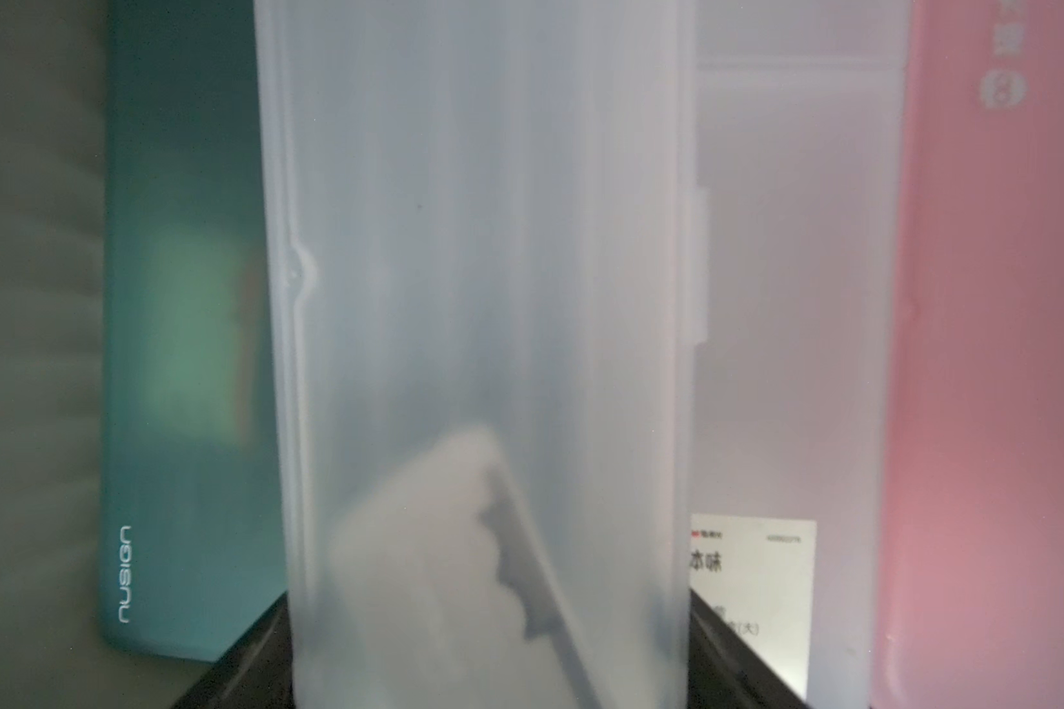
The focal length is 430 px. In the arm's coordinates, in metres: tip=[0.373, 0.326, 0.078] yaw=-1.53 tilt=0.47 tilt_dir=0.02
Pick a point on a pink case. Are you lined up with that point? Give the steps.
Pink case: pixel (1003, 658)
Going straight down, the gripper lands at: (496, 576)
Error right in the picture ≈ 0.143 m
Error up in the picture ≈ -0.024 m
Picture right, in the arm's axes = (cos(yaw), sin(yaw)) = (cos(-1.53), sin(-1.53)) = (0.041, -0.999)
Picture up, in the arm's axes = (-sin(yaw), cos(yaw)) = (0.999, 0.041)
Move = error right * picture right + error up * picture up = 0.143 * (0.041, -0.999) + (-0.024) * (0.999, 0.041) = (-0.018, -0.144) m
New position = tip + move = (0.373, 0.326) + (-0.018, -0.144) = (0.355, 0.182) m
Distance to move = sqrt((-0.018)^2 + (-0.144)^2) = 0.145 m
Lined up (within 0.02 m)? 0.145 >= 0.02, so no
